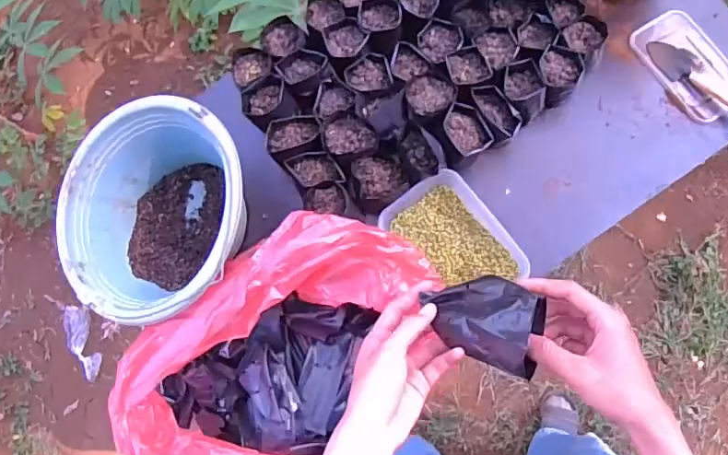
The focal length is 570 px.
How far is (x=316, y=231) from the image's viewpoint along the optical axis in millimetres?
612

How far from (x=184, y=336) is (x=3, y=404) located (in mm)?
1518

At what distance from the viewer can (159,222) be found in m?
0.770

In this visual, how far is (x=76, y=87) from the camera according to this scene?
5.965ft

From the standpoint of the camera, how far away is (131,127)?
659 millimetres

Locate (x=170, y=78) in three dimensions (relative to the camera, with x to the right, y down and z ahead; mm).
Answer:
(-642, -491, 1729)

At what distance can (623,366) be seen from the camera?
383mm

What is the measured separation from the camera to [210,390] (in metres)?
0.681

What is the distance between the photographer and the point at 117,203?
0.722 meters

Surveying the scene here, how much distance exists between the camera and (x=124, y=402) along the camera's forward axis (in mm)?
599

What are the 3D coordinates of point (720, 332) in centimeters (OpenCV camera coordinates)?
(96.7, 27.0, 130.7)

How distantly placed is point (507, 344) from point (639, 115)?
0.464 m

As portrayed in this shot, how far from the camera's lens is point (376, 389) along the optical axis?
445 millimetres

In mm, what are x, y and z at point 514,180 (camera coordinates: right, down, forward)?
(197, -64, 733)

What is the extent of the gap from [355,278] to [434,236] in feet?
0.457
